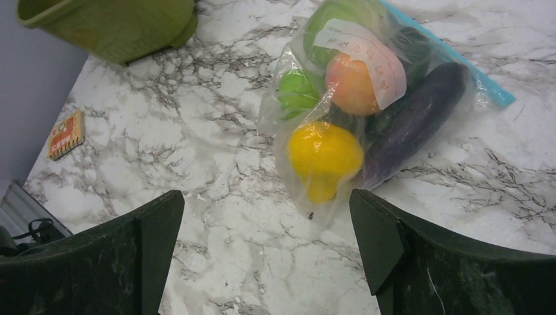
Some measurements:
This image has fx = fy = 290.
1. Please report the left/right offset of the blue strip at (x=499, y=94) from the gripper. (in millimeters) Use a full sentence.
The left/right gap between the gripper fingers and the blue strip at (x=499, y=94) measures 244 mm to the right.
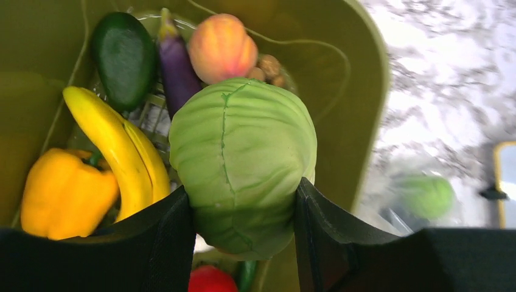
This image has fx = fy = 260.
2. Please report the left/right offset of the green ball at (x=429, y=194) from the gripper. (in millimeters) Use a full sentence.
The left/right gap between the gripper fingers and the green ball at (x=429, y=194) measures 254 mm to the right.
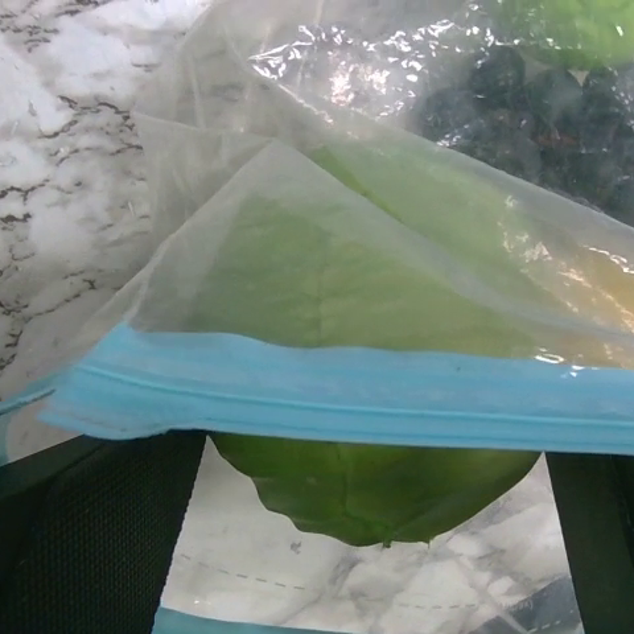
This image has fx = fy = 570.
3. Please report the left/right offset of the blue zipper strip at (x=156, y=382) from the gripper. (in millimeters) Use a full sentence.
The left/right gap between the gripper fingers and the blue zipper strip at (x=156, y=382) measures 33 mm to the left.
